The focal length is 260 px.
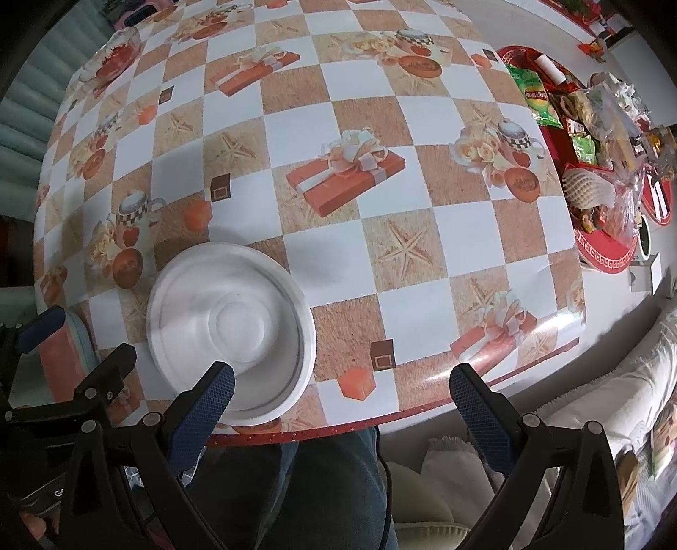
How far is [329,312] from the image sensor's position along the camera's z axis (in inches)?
8.57

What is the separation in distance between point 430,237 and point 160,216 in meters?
0.260

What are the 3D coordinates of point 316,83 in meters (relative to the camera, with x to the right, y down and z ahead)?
(-0.026, -0.212, 0.208)

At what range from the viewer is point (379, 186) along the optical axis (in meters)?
0.215

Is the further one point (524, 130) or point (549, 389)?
point (549, 389)

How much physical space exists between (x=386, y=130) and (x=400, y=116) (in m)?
0.024

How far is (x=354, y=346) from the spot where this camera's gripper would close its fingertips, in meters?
0.091

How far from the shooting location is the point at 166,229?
0.682 feet

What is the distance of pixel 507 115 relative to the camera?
0.215 metres

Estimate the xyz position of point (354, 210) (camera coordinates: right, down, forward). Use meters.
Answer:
(0.012, -0.066, 0.215)

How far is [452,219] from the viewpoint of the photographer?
8.58 inches

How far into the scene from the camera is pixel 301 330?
6.46 inches

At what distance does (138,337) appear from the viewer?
0.692 ft

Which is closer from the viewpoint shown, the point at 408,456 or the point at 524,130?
the point at 524,130

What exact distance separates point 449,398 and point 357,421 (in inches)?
3.59

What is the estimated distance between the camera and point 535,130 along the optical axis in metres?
0.215

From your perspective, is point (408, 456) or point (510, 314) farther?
point (408, 456)

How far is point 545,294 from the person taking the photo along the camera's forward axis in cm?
22.0

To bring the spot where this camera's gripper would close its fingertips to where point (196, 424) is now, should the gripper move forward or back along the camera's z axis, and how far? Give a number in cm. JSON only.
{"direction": "back", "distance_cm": 5.6}

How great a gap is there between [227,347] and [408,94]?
30.7 cm

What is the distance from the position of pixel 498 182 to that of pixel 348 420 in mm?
277

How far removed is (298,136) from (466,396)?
236 mm

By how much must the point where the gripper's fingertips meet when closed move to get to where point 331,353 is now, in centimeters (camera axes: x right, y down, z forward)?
(-0.9, 1.9, 8.9)

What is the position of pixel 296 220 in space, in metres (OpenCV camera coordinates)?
(-0.037, -0.058, 0.214)

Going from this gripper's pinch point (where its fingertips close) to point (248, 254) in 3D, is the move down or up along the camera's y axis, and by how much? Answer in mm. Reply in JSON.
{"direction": "up", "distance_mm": 59}
